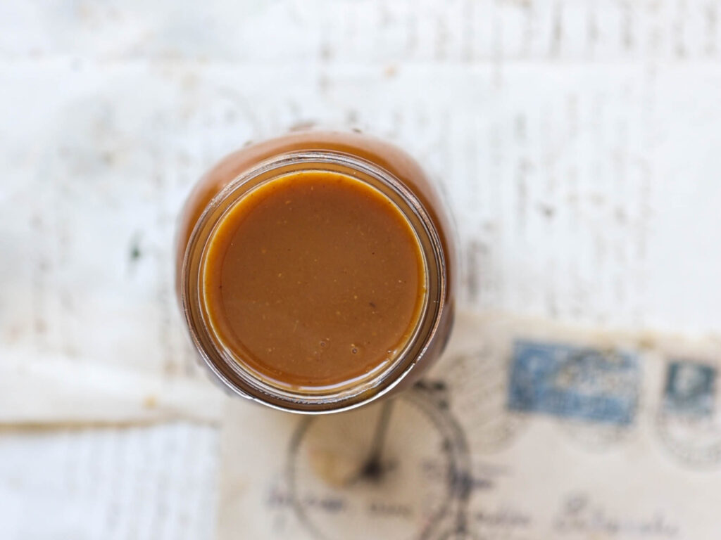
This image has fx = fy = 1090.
(1) What's the overall length of the blue postage stamp seen at (574, 382)? Report lengths in cm. Answer in a sentence.
Solution: It comes to about 4.2 cm.
(2) Find the distance between the jar neck and the camera. Report lengths in cm. Tell me briefly.
Solution: Roughly 28.6 cm from the viewpoint.
(3) is the jar neck thinner than 10 cm across
Answer yes or no.
Solution: yes
